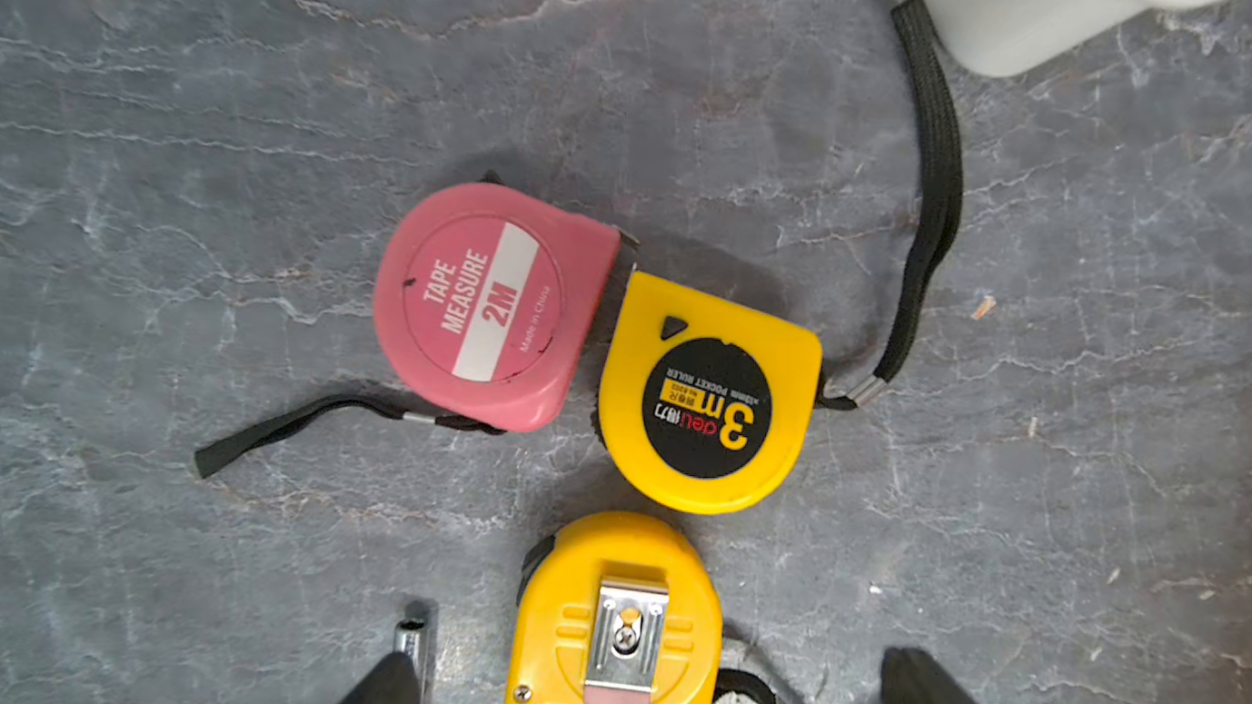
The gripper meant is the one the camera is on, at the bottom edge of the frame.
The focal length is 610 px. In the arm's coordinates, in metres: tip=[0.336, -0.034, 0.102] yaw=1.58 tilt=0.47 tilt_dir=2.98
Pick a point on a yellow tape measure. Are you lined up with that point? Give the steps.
Yellow tape measure: at (618, 630)
Spot straight below the gripper: (622, 542)
Gap right in the picture ~ -0.001 m
Gap up in the picture ~ -0.021 m
Picture right, in the arm's axes = (cos(yaw), sin(yaw)) = (cos(1.58), sin(1.58)) = (-0.009, 1.000)
Picture up, in the arm's axes = (-sin(yaw), cos(yaw)) = (-1.000, -0.009)
Move = gap right * picture right + gap up * picture up = -0.001 * (-0.009, 1.000) + (-0.021) * (-1.000, -0.009) = (0.021, -0.001) m
Goal = tip + move = (0.336, -0.034) + (0.021, -0.001) = (0.357, -0.035) m
Length of the move = sqrt(0.021**2 + (-0.001)**2) = 0.021 m
Lined up (within 0.02 m)? 0.021 >= 0.02, so no
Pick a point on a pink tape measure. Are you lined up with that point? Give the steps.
Pink tape measure: at (491, 310)
Spot straight below the gripper: (622, 542)
Gap right in the picture ~ -0.034 m
Gap up in the picture ~ 0.060 m
Picture right, in the arm's axes = (cos(yaw), sin(yaw)) = (cos(1.58), sin(1.58)) = (-0.009, 1.000)
Picture up, in the arm's axes = (-sin(yaw), cos(yaw)) = (-1.000, -0.009)
Move = gap right * picture right + gap up * picture up = -0.034 * (-0.009, 1.000) + 0.060 * (-1.000, -0.009) = (-0.060, -0.035) m
Goal = tip + move = (0.336, -0.034) + (-0.060, -0.035) = (0.276, -0.069) m
Length of the move = sqrt((-0.060)**2 + (-0.035)**2) = 0.069 m
Lined up (within 0.02 m)? 0.069 >= 0.02, so no
